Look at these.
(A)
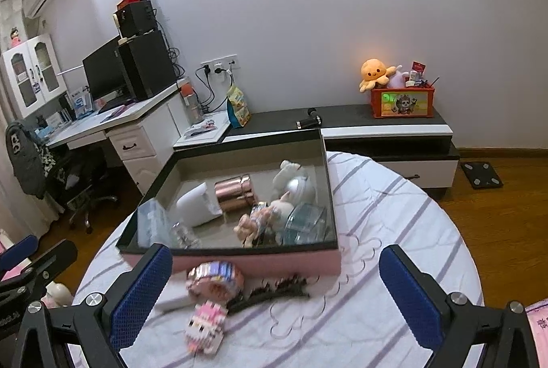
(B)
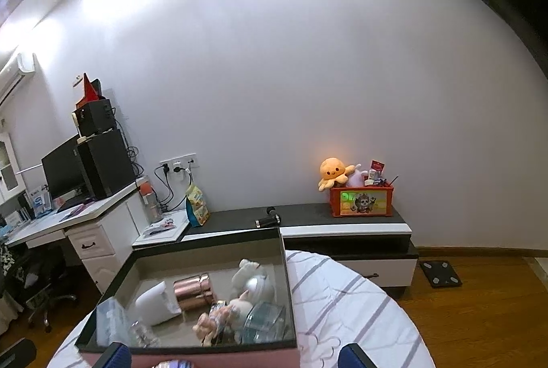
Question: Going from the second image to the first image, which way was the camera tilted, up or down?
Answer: down

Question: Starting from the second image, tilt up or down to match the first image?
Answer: down

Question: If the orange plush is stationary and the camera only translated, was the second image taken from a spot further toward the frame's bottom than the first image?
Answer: no

